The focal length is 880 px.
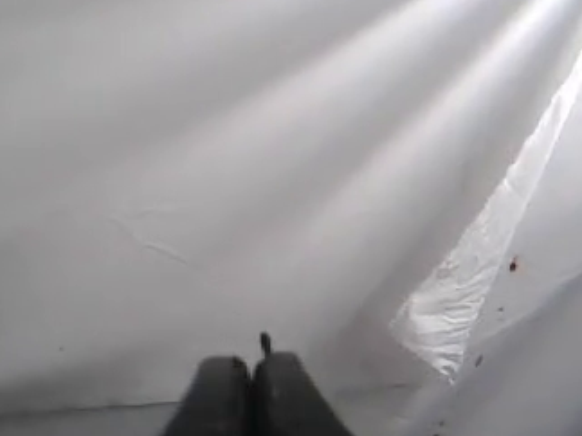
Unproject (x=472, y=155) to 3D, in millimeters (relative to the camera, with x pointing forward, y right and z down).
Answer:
(1055, 213, -73)

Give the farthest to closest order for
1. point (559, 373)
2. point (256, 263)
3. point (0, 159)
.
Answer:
point (559, 373) → point (256, 263) → point (0, 159)

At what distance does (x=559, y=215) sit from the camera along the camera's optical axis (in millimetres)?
1109

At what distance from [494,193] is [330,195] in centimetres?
20.5

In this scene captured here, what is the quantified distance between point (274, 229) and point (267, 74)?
17.6 cm

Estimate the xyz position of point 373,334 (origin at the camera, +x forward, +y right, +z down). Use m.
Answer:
(1.077, 0.100, 0.140)

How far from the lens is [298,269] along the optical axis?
1.028 metres

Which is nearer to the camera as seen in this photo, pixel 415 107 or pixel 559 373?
pixel 415 107

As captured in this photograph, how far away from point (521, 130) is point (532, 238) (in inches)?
5.42

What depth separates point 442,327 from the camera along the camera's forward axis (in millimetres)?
1102

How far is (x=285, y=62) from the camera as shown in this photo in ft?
3.142

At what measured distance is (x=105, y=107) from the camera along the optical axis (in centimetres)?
90.2

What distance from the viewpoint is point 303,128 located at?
0.986 meters

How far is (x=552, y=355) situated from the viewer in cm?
116.2

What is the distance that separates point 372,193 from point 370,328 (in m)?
0.168

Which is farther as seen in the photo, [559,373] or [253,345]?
[559,373]

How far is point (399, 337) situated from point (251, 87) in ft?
1.187

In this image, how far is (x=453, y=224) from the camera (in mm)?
1071

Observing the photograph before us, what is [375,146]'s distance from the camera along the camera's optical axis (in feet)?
3.339

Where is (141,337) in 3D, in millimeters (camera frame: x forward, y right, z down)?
(985, -168, 134)

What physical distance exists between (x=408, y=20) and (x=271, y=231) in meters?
0.279

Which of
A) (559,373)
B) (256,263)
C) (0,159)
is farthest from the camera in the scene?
(559,373)
